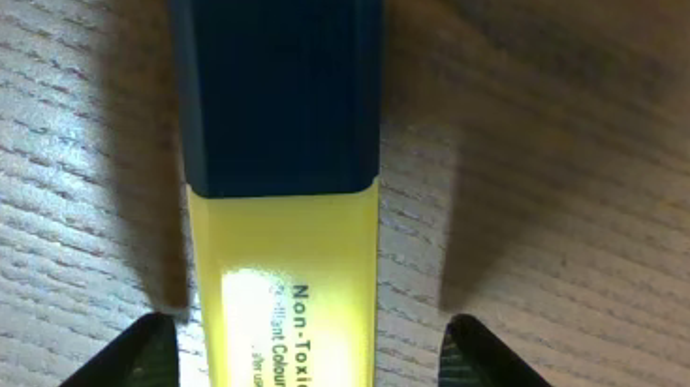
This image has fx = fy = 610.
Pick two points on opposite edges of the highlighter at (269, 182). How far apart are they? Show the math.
True size: about 2.3 cm
Edges: (187, 182), (376, 182)
Size in the image = 376 - 187 = 189 px
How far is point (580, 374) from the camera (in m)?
0.110
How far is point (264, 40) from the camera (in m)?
0.066
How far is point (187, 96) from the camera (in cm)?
7.0
